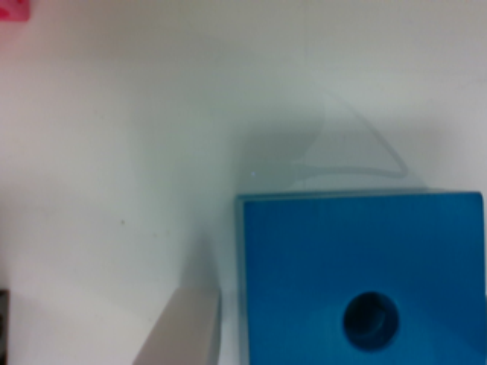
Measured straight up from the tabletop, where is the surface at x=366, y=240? Its height is 30 mm.
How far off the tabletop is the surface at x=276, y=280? It's 30 mm up.
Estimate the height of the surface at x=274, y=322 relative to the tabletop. It's 30 mm up.
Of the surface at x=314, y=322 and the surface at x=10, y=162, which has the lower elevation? It's the surface at x=10, y=162.
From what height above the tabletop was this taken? The camera is at 154 mm.
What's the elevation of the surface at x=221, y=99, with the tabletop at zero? It's 0 mm up.
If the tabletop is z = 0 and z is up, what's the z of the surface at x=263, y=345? It's 31 mm up.
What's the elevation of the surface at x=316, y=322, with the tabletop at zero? Its height is 30 mm.
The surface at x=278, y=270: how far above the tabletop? Its height is 30 mm.
